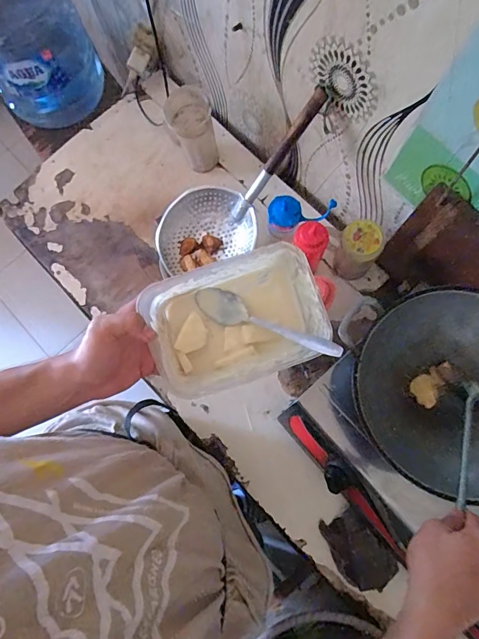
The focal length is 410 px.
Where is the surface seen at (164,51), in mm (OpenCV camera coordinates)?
(-165, -589, 894)

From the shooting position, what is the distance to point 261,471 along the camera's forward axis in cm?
78.1

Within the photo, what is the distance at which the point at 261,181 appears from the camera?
724 millimetres

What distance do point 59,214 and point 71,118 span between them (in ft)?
1.067

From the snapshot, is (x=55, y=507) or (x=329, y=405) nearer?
(x=55, y=507)

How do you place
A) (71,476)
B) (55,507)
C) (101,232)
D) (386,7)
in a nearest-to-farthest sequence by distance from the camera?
(55,507) < (71,476) < (386,7) < (101,232)

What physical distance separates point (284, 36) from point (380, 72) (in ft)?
0.551

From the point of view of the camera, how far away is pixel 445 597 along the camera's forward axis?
359 mm

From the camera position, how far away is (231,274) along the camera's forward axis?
0.445 meters

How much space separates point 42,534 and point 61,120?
1.097 metres

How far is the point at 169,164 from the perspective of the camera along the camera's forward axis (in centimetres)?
92.9

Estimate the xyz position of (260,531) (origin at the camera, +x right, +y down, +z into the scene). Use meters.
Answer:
(0.064, 0.650, 1.248)

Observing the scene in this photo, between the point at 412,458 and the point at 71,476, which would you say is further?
the point at 412,458

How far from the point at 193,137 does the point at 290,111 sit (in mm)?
194

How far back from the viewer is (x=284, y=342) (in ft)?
1.444

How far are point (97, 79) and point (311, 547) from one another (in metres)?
1.168

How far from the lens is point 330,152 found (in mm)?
729

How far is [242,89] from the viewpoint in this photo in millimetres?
798

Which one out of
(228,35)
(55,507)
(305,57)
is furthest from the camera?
(228,35)

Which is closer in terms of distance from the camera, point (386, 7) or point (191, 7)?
point (386, 7)

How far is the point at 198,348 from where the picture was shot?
1.466ft

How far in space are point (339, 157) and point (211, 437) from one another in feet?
1.873

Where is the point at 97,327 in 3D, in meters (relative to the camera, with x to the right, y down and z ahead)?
(-0.131, 0.007, 0.376)
